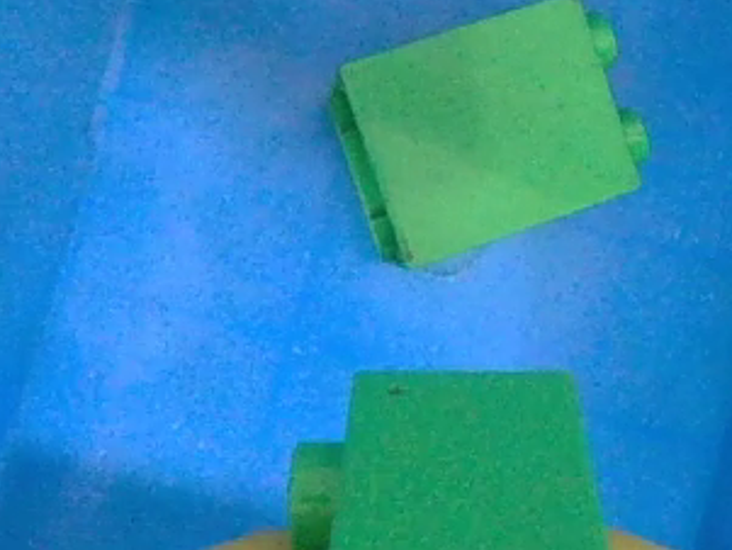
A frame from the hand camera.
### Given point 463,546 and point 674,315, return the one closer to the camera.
point 463,546

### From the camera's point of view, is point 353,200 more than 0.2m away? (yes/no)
no

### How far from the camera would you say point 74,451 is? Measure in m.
approx. 0.168m

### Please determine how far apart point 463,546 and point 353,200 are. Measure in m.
approx. 0.107m

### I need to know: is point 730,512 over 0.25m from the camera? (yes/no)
no

